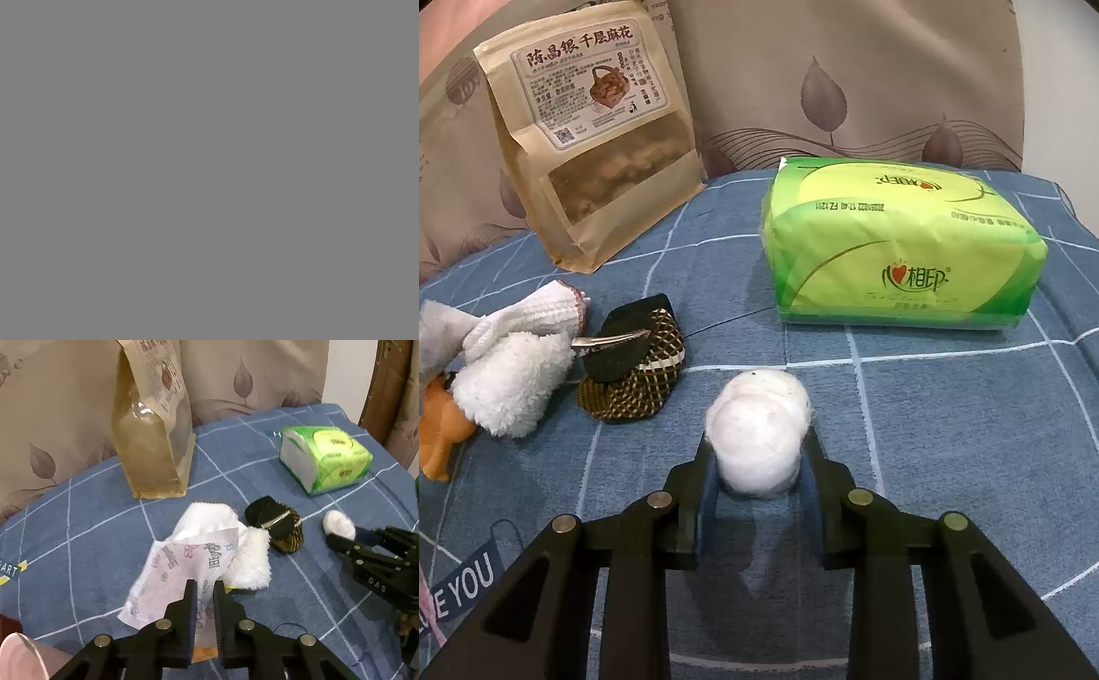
Between the spot at pixel 256,503 and the white fluffy cloth at pixel 248,560, the greater distance from the camera belongs to the spot at pixel 256,503.
The spot at pixel 211,578 has a depth from the camera of 132 millimetres.
In camera coordinates, the spot at pixel 216,454 has a depth of 325 millimetres.
Seen from the camera, of the spot at pixel 55,507 and the spot at pixel 334,615 the further one is the spot at pixel 55,507.
Measured point to point, the thin printed tissue sheet at pixel 172,574 and the white fluffy cloth at pixel 248,560 are 62 millimetres apart.
